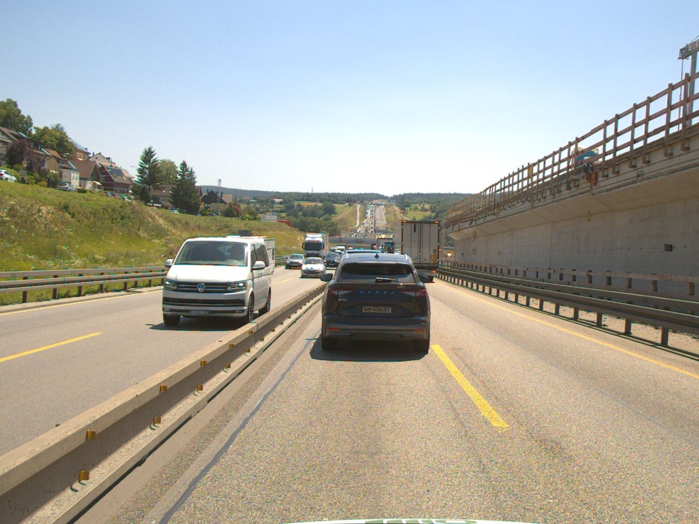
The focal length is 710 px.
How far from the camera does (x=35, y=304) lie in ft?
67.2

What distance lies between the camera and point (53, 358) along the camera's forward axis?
34.9ft

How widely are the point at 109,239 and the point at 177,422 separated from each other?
239ft

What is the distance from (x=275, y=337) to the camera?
42.2 ft

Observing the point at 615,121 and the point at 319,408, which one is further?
the point at 615,121

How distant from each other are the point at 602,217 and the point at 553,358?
19380 millimetres

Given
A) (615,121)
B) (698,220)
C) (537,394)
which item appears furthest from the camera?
(615,121)

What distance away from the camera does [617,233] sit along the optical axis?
26638mm

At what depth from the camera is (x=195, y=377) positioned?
7.08 m

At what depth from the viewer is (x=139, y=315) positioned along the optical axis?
18.0 metres

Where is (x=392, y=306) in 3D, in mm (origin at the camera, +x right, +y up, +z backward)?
(674, -653, -10847)

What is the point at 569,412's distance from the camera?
23.6 feet

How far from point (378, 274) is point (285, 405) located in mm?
3901

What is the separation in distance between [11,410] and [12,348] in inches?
193

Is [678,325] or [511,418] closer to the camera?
[511,418]

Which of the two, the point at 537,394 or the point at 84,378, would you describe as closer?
the point at 537,394

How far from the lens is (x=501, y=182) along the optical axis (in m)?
45.1

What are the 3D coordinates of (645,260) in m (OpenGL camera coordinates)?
(10.19, 0.05, -23.81)

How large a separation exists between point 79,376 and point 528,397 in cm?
557

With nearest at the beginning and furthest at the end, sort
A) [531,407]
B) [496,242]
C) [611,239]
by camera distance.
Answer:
1. [531,407]
2. [611,239]
3. [496,242]

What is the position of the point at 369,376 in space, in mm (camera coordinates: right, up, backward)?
(271, -1434, -9311)

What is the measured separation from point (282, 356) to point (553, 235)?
92.4 ft

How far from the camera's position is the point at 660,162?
20.4 m
